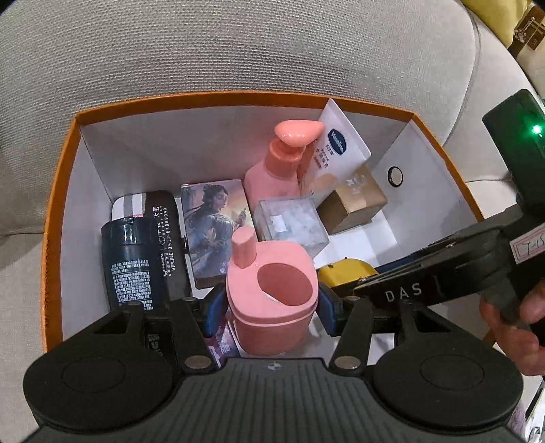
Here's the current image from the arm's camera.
[request] What is the depth value of point (185, 314)? Use centimeters. Round it. Digits only.
[reply] 9
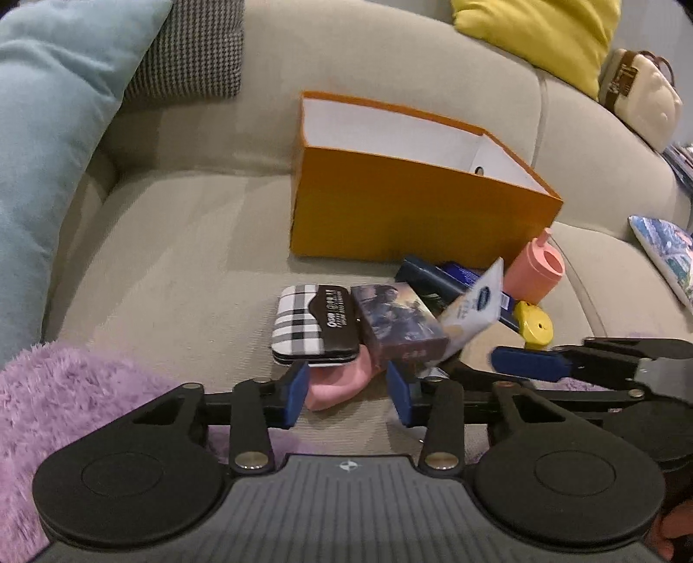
[request] What is the depth value of point (579, 188)? Use centimeters. Round it. Digits only.
[reply] 51
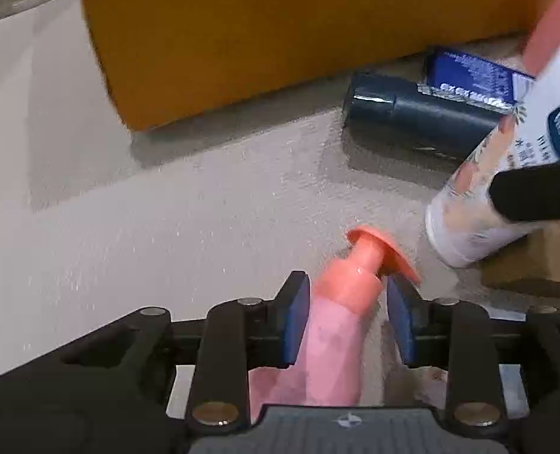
[request] What is the depth value of point (275, 129)? Use centimeters. Round it. Digits only.
[reply] 22
